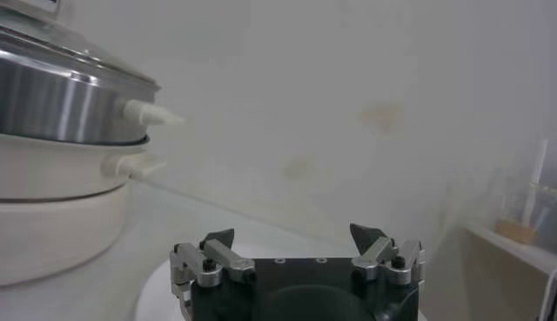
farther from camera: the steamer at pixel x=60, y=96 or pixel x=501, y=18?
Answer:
pixel x=501, y=18
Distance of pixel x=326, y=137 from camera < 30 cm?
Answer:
no
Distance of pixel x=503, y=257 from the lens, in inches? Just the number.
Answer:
27.3
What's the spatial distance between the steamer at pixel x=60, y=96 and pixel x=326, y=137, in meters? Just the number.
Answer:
0.521
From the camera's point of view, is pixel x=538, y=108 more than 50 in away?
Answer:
no
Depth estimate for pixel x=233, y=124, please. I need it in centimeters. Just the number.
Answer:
65.8
